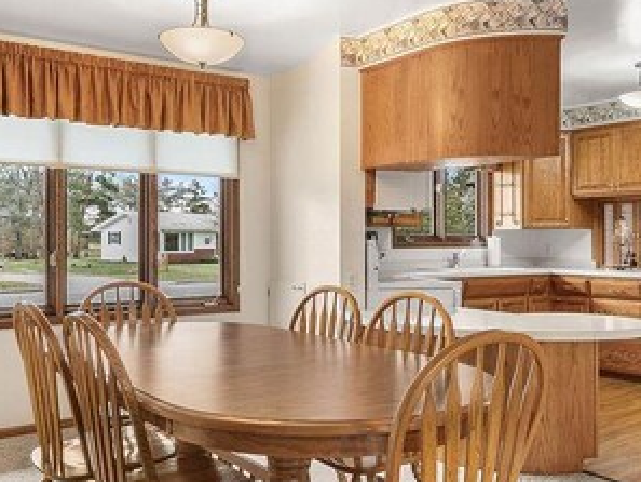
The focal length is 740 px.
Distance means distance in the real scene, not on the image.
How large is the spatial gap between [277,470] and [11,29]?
10.4 feet

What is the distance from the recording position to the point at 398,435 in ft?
4.98

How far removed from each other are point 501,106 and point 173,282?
93.4 inches

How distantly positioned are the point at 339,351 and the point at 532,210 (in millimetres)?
4430

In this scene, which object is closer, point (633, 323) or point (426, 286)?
point (633, 323)

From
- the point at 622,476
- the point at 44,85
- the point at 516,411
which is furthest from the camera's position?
the point at 44,85

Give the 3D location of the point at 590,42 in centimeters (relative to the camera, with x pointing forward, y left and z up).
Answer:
(436, -161, 118)

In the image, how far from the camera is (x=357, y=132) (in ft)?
14.5

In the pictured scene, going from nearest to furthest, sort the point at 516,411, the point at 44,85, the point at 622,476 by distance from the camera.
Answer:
the point at 516,411, the point at 622,476, the point at 44,85

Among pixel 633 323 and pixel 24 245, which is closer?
pixel 633 323

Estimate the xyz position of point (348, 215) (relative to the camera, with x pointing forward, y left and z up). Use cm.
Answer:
(441, -17, 16)

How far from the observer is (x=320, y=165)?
4583 millimetres

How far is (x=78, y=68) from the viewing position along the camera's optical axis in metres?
4.30

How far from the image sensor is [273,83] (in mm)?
5068

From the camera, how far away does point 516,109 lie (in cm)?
381

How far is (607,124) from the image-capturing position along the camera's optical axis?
605cm

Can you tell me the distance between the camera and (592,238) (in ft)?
21.4

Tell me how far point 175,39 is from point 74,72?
4.48ft

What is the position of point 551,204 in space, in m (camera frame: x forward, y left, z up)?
(6.49, -2.04, 0.32)

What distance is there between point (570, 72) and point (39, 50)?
3.46 m

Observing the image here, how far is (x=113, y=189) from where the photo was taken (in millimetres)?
4612

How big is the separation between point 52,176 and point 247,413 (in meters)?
3.12

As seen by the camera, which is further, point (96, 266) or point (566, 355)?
point (96, 266)
